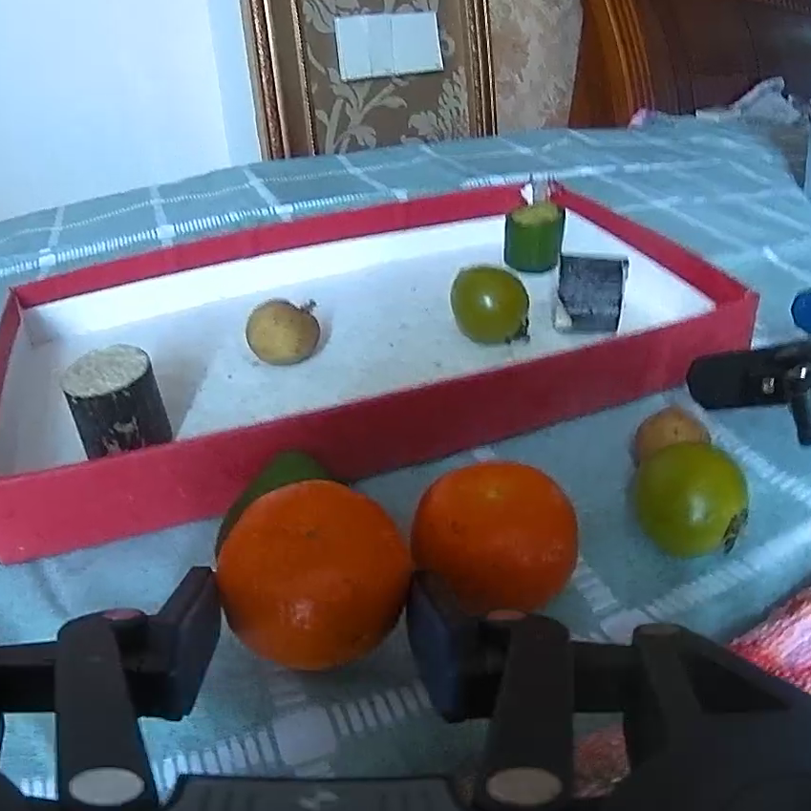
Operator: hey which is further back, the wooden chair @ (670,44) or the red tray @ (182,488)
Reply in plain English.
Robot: Checking the wooden chair @ (670,44) against the red tray @ (182,488), the farther from the camera turns out to be the wooden chair.
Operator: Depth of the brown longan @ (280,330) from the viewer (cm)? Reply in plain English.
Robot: The distance between the lens and the brown longan @ (280,330) is 30cm.
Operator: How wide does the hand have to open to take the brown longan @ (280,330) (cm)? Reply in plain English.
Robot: From the image, the width of the brown longan @ (280,330) is estimated at 3cm.
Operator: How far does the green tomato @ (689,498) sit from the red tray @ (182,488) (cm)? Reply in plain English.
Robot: Taking depth into account, the red tray @ (182,488) and the green tomato @ (689,498) are 15cm apart.
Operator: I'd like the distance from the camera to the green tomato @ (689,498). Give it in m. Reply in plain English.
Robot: From where the picture was taken, the green tomato @ (689,498) is about 0.18m away.
